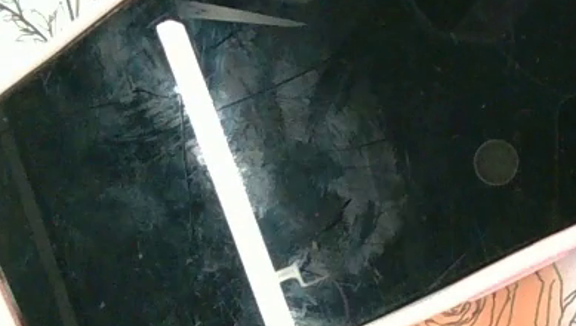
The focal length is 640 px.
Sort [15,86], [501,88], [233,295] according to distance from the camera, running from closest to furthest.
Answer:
[501,88] → [233,295] → [15,86]

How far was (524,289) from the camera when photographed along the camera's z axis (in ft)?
0.331

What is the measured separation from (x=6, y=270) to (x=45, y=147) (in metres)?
0.027

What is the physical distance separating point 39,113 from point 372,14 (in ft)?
0.223

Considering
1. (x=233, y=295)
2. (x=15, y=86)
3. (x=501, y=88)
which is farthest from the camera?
(x=15, y=86)

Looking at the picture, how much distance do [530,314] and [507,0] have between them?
0.051 meters

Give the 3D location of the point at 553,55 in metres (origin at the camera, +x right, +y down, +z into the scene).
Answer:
(0.039, -0.016, 0.089)

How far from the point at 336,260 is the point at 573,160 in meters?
0.041

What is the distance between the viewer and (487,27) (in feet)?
0.306

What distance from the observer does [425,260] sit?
0.098 meters

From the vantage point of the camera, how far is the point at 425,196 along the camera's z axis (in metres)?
0.098

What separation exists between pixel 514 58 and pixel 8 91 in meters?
0.096

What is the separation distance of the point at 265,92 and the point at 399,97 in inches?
0.92

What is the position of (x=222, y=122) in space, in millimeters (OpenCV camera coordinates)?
(-10, -7, 114)

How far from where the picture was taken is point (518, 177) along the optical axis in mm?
91

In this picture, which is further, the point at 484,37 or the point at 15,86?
the point at 15,86

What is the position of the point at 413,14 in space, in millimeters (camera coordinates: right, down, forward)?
(20, -23, 99)

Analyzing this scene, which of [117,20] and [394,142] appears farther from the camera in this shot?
[117,20]

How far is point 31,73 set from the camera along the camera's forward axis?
0.132 m

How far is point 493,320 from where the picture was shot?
10.3 centimetres

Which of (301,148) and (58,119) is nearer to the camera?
(301,148)

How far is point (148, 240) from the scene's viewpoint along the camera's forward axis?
0.397 feet

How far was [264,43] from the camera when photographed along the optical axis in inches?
4.34
